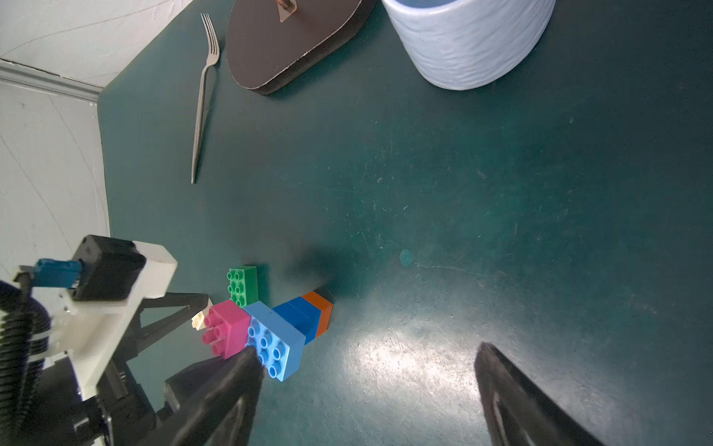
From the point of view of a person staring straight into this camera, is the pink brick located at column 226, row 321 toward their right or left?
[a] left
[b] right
[b]

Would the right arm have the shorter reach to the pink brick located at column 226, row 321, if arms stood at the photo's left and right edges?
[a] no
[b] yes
[a]

